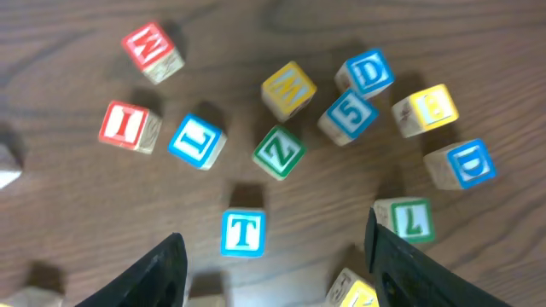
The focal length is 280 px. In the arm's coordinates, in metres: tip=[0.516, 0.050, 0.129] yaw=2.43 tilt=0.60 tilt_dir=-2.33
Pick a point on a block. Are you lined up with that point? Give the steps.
Block: at (148, 46)
Going straight down, the gripper lands at: (265, 226)
Error right in the picture ≈ -0.090 m
Error up in the picture ≈ 0.132 m
Picture right, in the arm's axes = (cos(yaw), sin(yaw)) = (cos(2.43), sin(2.43)) = (-0.757, 0.653)
Picture up, in the arm's axes = (-sin(yaw), cos(yaw)) = (-0.653, -0.757)
Move = error right · picture right + error up · picture up = -0.090 · (-0.757, 0.653) + 0.132 · (-0.653, -0.757) = (-0.018, -0.159) m
New position = tip + move = (0.516, 0.050) + (-0.018, -0.159) = (0.498, -0.109) m
Length of the move = √((-0.018)² + (-0.159)²) = 0.160 m
Lined up (within 0.02 m)? 0.160 ≥ 0.02, so no
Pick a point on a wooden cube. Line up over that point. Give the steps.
Wooden cube: at (425, 111)
Going straight down, the gripper lands at: (265, 226)
Error right in the picture ≈ 0.121 m
Error up in the picture ≈ 0.086 m
Picture right, in the arm's axes = (cos(yaw), sin(yaw)) = (cos(2.43), sin(2.43)) = (-0.757, 0.653)
Picture up, in the arm's axes = (-sin(yaw), cos(yaw)) = (-0.653, -0.757)
Move = error right · picture right + error up · picture up = 0.121 · (-0.757, 0.653) + 0.086 · (-0.653, -0.757) = (-0.148, 0.014) m
New position = tip + move = (0.516, 0.050) + (-0.148, 0.014) = (0.368, 0.064) m
Length of the move = √((-0.148)² + 0.014²) = 0.149 m
Lined up before moving (within 0.02 m)? 0.149 ≥ 0.02, so no
